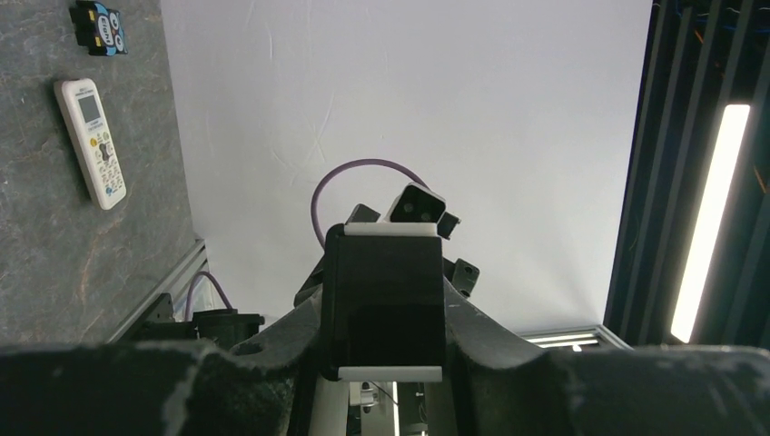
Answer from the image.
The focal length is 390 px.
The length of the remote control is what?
5.1 inches
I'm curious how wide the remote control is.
1.6 inches
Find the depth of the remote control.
15.7 inches
